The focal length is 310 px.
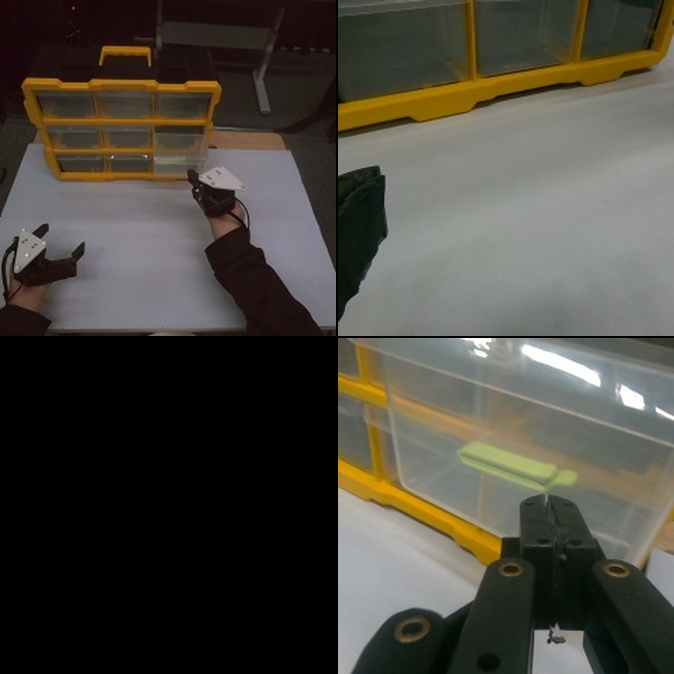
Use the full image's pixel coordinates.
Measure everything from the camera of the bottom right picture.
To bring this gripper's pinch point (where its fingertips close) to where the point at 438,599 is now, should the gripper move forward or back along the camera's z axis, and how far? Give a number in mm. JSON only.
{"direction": "forward", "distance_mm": 128}

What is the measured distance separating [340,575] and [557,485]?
198 mm

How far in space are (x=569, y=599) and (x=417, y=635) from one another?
0.134 ft

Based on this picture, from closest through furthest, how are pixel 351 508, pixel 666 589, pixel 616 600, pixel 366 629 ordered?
pixel 616 600, pixel 366 629, pixel 666 589, pixel 351 508

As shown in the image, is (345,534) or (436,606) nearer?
(436,606)

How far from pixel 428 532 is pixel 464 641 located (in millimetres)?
255

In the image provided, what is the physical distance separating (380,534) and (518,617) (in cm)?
25.9

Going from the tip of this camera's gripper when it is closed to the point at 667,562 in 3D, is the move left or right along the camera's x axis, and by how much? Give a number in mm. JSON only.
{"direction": "right", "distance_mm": 152}

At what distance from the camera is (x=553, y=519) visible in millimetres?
98

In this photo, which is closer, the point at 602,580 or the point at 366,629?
the point at 602,580

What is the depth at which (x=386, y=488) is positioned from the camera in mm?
303

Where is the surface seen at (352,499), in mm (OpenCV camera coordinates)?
(-160, -7, 322)

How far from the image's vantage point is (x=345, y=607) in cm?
22.6

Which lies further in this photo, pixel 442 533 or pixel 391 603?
pixel 442 533

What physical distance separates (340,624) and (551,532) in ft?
0.642

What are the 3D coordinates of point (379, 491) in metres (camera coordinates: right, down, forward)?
(-0.124, -0.014, 0.302)

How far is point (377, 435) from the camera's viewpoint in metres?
0.277

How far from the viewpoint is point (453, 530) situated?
0.901 feet

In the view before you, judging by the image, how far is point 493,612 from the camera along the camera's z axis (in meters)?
0.059

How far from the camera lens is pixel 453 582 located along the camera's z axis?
25.5cm

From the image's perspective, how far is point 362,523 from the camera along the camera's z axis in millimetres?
296

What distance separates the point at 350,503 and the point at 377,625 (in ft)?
0.489

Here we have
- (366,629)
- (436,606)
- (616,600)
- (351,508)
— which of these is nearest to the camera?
(616,600)

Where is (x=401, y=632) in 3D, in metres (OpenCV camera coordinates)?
(-0.019, 0.024, 0.057)

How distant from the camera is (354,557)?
264 millimetres

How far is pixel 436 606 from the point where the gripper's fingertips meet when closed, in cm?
15.7

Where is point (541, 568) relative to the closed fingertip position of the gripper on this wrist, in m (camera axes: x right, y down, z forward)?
(-0.003, 0.010, -0.031)
